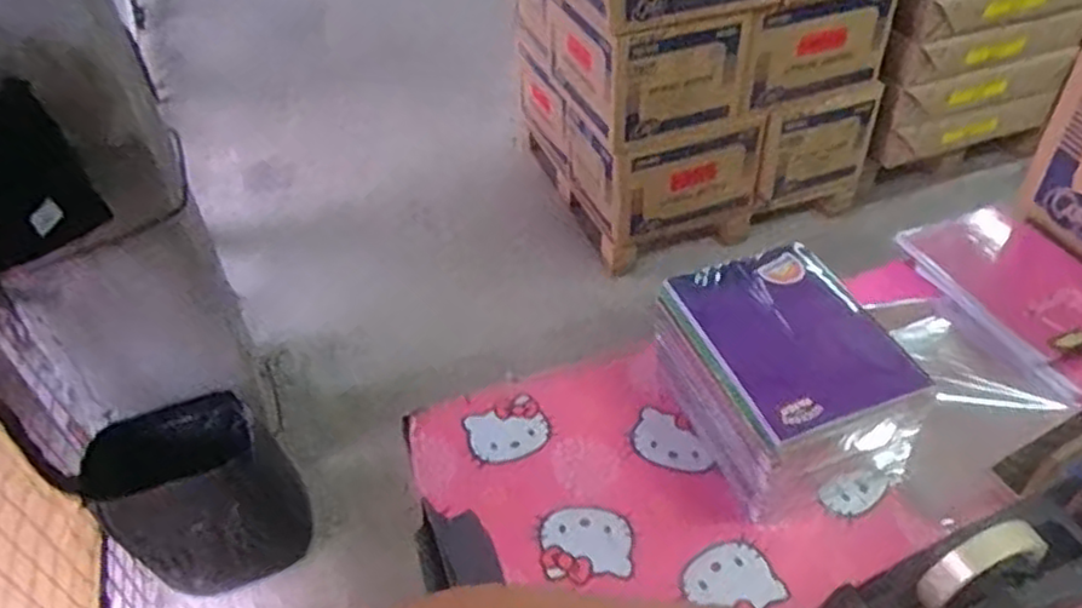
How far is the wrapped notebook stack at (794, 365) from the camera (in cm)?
73.7
